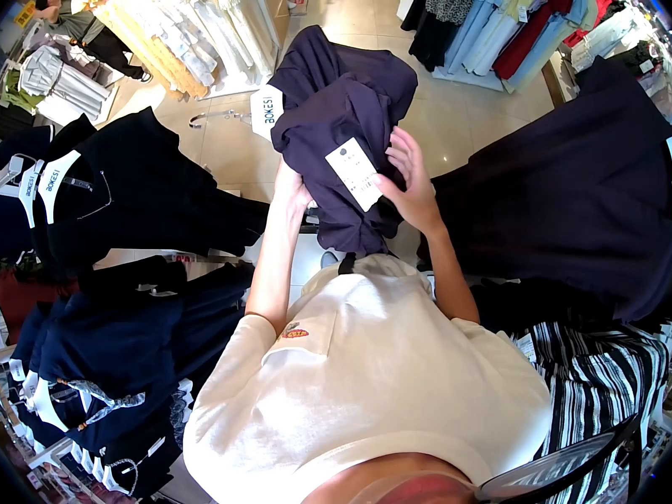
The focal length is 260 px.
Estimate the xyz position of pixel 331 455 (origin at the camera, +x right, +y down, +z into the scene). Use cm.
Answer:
(-0.3, 16.3, 15.8)

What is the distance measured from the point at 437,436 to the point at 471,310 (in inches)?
10.63

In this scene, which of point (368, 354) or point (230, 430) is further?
point (368, 354)

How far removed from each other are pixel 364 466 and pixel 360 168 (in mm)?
331

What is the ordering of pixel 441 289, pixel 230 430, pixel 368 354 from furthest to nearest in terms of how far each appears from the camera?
pixel 441 289 → pixel 368 354 → pixel 230 430

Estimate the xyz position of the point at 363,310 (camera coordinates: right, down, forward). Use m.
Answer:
(0.040, 0.084, 0.364)

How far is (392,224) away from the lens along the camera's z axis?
0.487 m

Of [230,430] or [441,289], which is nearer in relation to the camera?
[230,430]

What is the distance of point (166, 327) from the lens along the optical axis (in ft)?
1.961

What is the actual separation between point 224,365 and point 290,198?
9.50 inches

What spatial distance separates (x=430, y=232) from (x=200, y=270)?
1501mm

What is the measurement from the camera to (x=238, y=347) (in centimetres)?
31.0

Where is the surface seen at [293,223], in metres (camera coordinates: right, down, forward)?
(-0.063, -0.042, 0.379)

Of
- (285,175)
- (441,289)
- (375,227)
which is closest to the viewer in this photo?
(285,175)

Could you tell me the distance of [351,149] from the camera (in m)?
0.315

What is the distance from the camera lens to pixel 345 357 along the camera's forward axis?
275 millimetres

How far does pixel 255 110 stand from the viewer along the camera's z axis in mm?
338

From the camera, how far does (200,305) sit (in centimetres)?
77.4

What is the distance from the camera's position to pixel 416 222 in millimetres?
338

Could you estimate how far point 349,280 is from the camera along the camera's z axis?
1.389 ft

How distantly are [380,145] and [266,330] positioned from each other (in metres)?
0.320

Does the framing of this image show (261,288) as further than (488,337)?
Yes

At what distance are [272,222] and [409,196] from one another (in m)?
0.199
